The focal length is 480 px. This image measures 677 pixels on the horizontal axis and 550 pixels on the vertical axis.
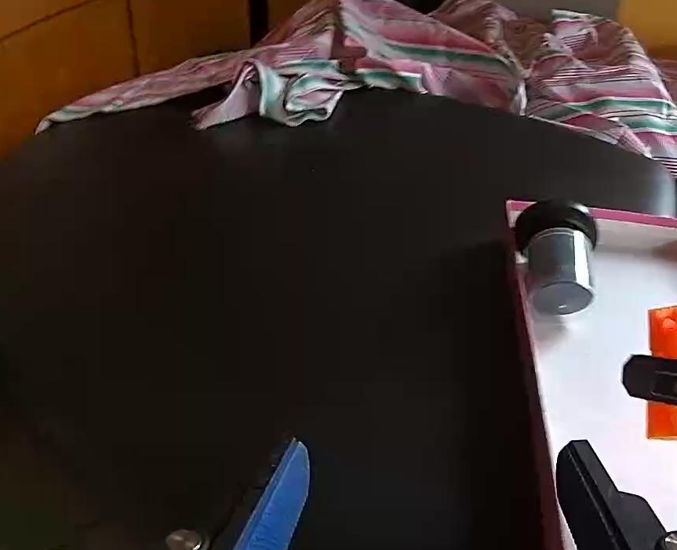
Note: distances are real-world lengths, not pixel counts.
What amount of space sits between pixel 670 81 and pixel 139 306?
33.61 inches

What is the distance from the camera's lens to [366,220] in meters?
0.381

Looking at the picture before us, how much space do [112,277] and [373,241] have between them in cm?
20.8

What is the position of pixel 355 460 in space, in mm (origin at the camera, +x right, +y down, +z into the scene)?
(7, 92, 227)

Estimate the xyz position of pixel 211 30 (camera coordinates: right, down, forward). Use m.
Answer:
(-0.329, -0.587, 1.035)

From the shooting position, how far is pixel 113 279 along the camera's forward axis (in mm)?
351

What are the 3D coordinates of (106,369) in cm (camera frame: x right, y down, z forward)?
(-15.4, 5.6, 28.4)

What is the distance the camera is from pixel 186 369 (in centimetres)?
28.0

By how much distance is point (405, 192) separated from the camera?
1.346 ft

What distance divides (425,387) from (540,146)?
0.347 m

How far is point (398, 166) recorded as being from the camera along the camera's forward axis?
44.7 centimetres

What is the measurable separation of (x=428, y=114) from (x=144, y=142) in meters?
0.344

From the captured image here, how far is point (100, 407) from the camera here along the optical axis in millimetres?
262

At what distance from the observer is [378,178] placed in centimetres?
43.2

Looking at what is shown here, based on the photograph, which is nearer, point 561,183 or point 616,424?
point 616,424

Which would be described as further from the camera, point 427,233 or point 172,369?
point 427,233

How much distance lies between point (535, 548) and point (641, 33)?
1015 millimetres

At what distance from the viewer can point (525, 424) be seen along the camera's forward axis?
0.232 metres

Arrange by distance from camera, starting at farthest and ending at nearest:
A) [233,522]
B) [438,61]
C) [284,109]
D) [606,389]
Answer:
1. [438,61]
2. [284,109]
3. [606,389]
4. [233,522]

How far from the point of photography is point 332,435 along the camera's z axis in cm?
23.9

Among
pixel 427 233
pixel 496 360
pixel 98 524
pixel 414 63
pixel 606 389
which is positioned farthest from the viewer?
pixel 414 63

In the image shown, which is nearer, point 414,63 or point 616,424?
point 616,424

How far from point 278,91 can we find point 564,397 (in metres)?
0.467
